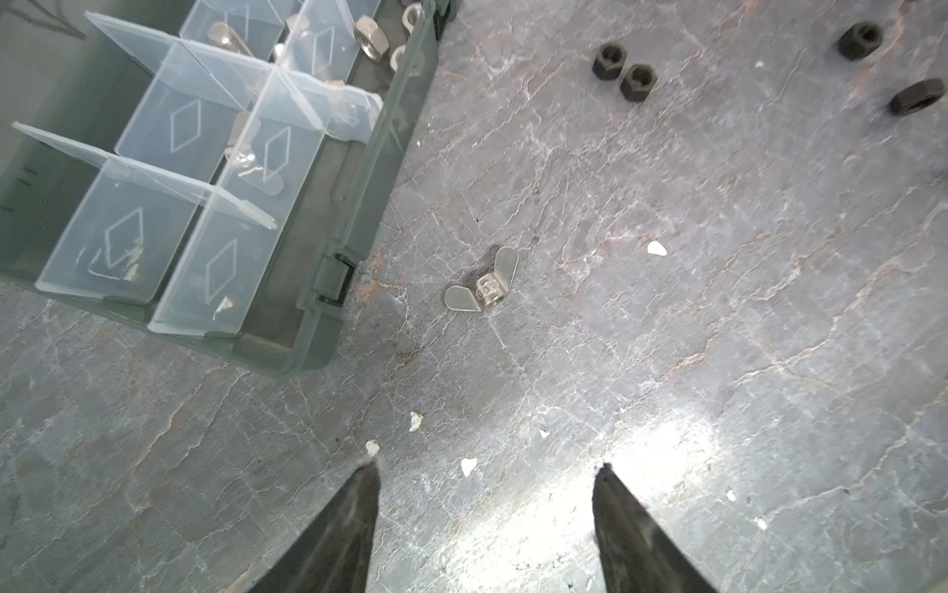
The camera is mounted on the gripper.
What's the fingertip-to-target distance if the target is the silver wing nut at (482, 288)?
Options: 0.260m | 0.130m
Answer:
0.130m
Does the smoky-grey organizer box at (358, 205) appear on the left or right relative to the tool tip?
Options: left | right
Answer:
left
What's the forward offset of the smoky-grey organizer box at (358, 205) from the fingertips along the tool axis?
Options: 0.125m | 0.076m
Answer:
0.125m
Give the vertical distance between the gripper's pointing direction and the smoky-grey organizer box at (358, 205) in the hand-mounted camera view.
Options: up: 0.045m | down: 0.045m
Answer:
up: 0.045m
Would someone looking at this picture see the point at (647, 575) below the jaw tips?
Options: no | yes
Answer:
yes
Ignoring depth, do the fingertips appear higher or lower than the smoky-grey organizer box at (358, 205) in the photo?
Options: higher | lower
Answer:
lower
